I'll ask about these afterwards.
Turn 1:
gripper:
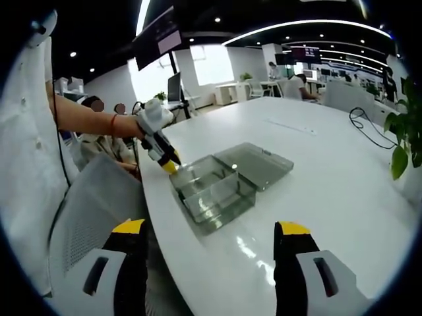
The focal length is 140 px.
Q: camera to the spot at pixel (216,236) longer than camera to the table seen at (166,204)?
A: no
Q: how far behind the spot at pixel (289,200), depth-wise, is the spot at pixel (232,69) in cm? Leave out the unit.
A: 464.9
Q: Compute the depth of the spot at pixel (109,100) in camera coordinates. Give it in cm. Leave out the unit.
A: 359.6
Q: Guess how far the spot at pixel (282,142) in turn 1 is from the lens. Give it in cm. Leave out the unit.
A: 40.8
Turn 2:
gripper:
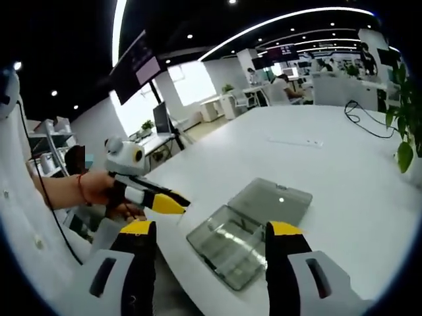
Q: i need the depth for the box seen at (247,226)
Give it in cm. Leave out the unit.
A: 26.0
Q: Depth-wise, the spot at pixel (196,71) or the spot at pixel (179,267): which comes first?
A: spot at pixel (179,267)
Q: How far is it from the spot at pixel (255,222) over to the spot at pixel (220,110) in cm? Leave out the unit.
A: 499.1
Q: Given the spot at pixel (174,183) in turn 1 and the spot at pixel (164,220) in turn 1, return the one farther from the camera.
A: spot at pixel (174,183) in turn 1
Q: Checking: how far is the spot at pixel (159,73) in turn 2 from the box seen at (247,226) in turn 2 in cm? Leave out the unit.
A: 86.5
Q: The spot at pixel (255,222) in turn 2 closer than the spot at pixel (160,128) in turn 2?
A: yes
